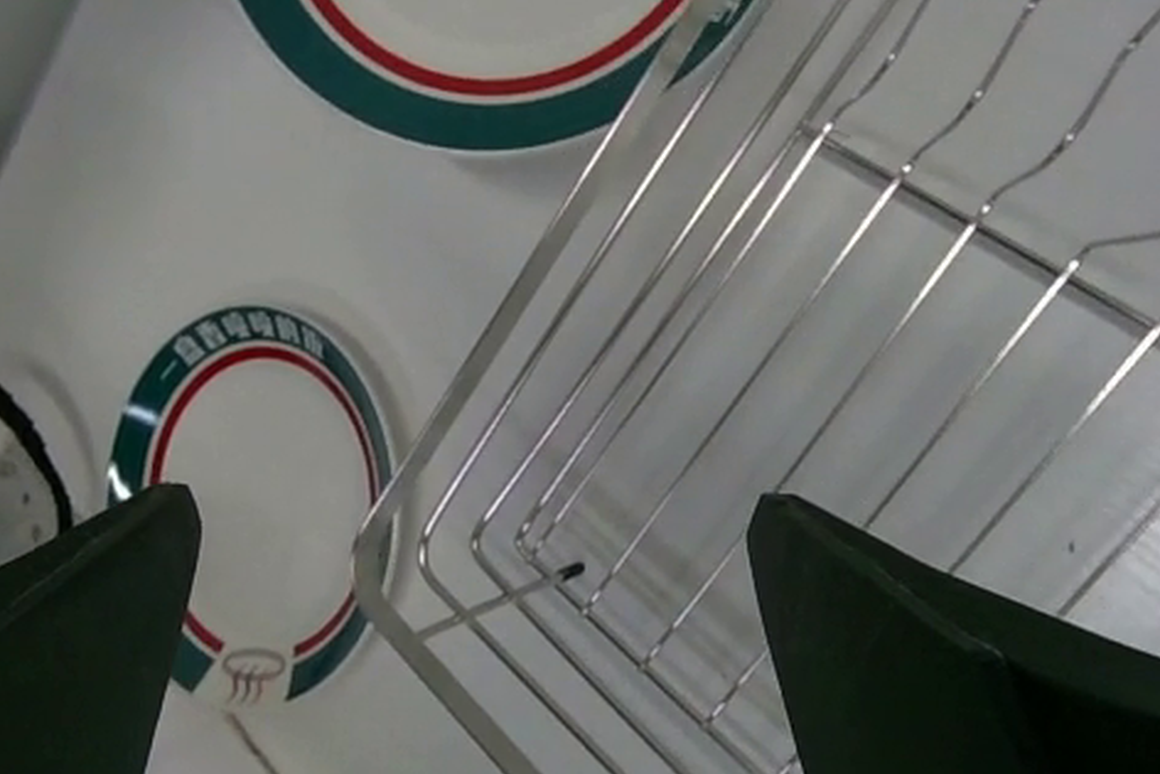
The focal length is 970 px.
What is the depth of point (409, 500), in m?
0.445
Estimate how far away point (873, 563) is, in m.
0.109
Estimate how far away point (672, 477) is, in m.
0.382
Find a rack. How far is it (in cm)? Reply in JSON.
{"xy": [905, 269], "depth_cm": 34.3}
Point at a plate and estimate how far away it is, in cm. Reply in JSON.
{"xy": [251, 409], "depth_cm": 49.5}
